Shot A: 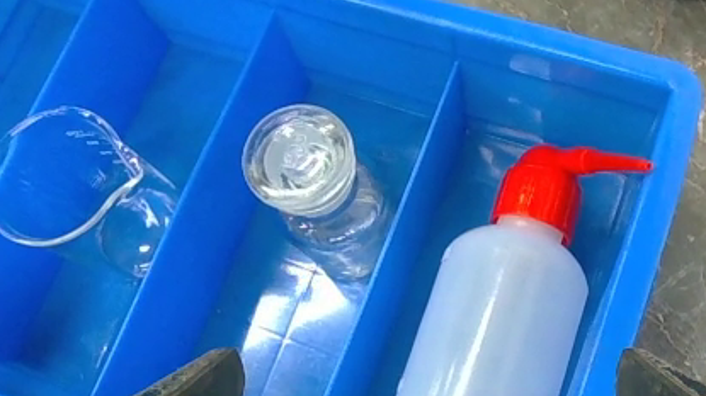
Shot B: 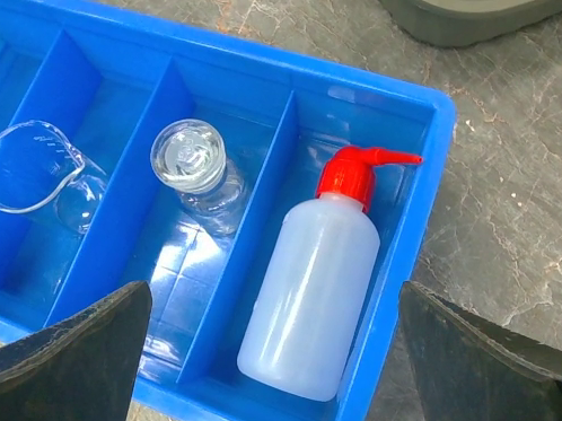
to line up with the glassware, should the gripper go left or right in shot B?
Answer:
left
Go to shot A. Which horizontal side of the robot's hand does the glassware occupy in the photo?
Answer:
left
